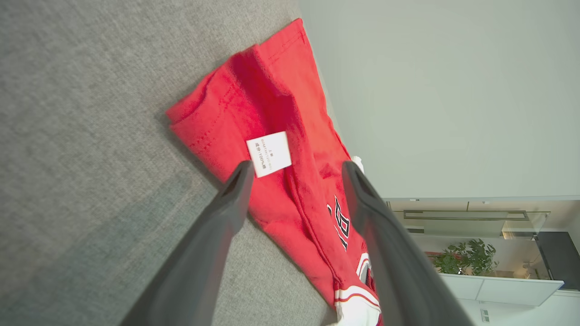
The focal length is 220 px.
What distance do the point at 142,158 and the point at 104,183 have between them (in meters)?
0.02

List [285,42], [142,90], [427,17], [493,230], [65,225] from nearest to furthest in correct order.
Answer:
[65,225] → [142,90] → [285,42] → [427,17] → [493,230]

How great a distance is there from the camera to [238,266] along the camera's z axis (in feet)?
0.46

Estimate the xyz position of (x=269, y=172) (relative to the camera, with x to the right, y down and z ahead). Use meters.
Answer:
(-0.015, 0.010, 0.157)

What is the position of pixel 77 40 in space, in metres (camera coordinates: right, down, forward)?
(-0.079, -0.044, 0.077)

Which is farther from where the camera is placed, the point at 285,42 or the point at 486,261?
the point at 486,261

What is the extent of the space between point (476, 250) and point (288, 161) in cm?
480.5

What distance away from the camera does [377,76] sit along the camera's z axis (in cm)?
60.9

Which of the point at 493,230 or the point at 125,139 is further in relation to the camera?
the point at 493,230

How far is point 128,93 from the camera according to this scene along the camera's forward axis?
92mm

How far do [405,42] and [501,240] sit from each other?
448.3cm

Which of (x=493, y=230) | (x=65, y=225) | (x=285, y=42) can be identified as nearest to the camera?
(x=65, y=225)

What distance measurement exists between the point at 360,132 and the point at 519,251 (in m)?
4.46

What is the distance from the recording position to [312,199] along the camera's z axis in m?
0.19

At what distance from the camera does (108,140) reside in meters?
0.09

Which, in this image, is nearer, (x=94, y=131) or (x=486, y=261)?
(x=94, y=131)

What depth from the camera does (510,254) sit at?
333.1 cm

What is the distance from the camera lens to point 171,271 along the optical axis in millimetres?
57

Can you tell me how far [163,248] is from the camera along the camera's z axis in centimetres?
10.2

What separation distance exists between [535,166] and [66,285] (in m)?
0.97

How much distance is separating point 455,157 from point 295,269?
2.334 feet

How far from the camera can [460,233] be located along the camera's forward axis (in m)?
3.54

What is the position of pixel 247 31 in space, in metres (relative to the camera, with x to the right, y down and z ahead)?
(-0.032, -0.094, 0.162)
